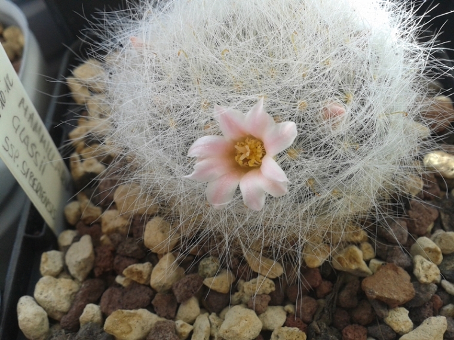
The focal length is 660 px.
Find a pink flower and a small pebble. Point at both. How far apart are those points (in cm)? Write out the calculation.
Pink flower: pixel (242, 157), depth ≈ 10.5 cm
Small pebble: pixel (80, 257), depth ≈ 12.9 cm
Difference across the image ≈ 3.7 cm
Depth difference = 12.9 - 10.5 = 2.4 cm
Total distance = √(difference across the image² + depth difference²) = √(3.7² + 2.4²) = 4.4 cm
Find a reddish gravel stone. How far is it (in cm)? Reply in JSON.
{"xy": [389, 286], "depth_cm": 11.7}
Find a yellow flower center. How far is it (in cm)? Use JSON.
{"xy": [249, 152], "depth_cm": 10.5}
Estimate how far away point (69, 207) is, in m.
0.141
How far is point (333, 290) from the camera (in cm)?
12.2
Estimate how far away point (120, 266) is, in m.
0.129
